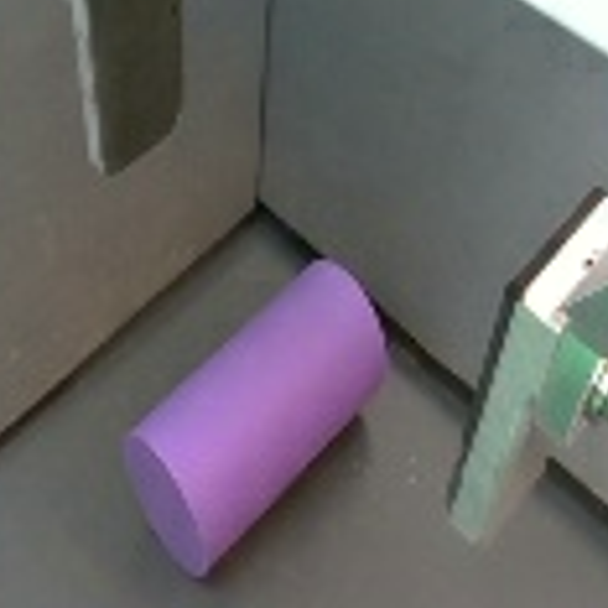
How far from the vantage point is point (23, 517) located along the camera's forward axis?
12.60 inches

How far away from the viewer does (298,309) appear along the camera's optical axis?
324mm

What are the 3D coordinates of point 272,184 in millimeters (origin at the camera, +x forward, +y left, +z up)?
(413, 16, 43)

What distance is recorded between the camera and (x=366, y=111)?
392 millimetres

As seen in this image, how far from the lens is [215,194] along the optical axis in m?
0.399

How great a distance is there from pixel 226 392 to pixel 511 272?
0.132 meters

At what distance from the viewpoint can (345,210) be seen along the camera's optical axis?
393mm

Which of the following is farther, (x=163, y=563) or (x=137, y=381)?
(x=137, y=381)

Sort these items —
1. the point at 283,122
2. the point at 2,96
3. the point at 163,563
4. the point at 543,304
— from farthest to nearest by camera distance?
the point at 283,122, the point at 2,96, the point at 163,563, the point at 543,304

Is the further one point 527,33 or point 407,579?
point 527,33

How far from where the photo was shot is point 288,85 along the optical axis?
41.1 cm

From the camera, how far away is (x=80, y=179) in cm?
35.8

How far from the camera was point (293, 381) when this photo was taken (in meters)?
0.310

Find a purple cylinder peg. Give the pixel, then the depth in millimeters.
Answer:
(262, 418), 300 millimeters

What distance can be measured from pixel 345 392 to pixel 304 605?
65 millimetres

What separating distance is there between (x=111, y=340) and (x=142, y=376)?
0.022 metres

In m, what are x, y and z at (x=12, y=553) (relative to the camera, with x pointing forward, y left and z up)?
(0.311, 0.116, -0.074)
